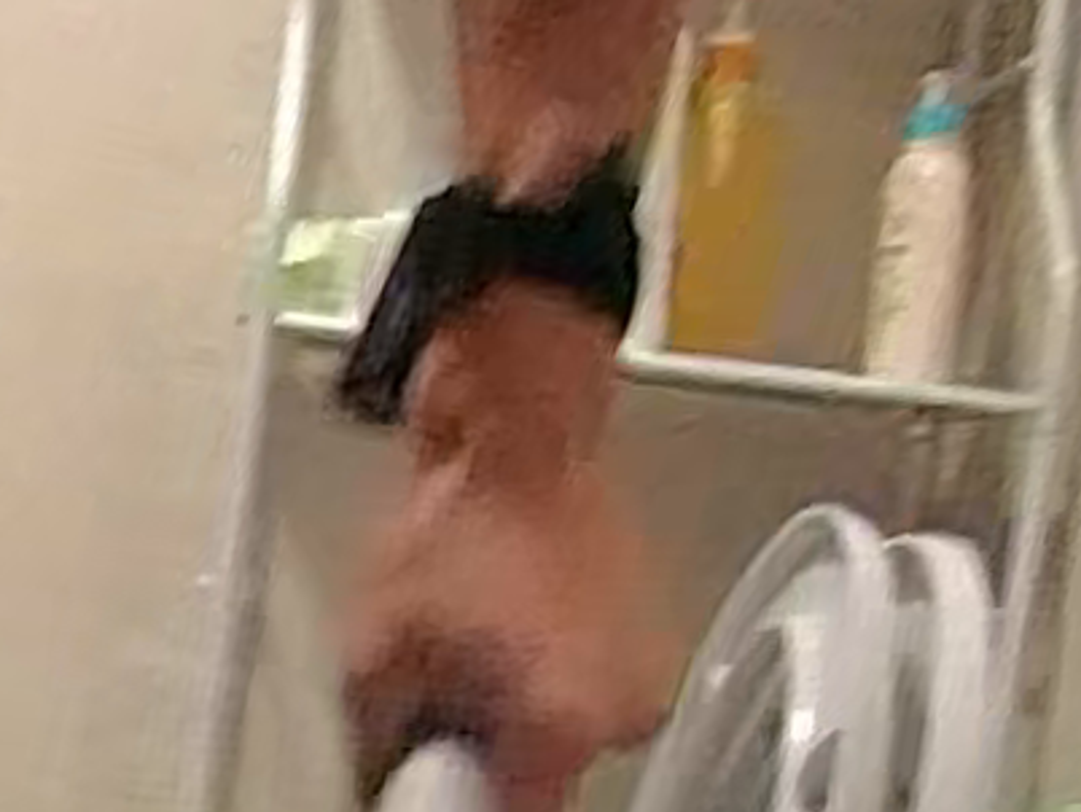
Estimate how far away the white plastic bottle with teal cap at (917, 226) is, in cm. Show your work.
Edge pixels: (940, 71), (907, 383)
True size ≈ 20.8 cm
Apparent size = sqrt((940 - 907)^2 + (383 - 71)^2) = 314 px
Focal length ≈ 1970 px
Depth = focal length * true size / apparent size = 1970 * 20.8 / 314 = 130.5 cm
